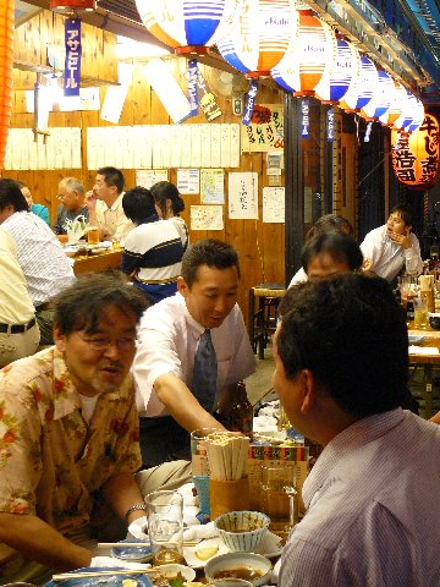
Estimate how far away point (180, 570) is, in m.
2.805
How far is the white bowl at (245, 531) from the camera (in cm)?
306.2
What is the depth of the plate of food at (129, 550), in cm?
299.8
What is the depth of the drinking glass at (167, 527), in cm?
295.9
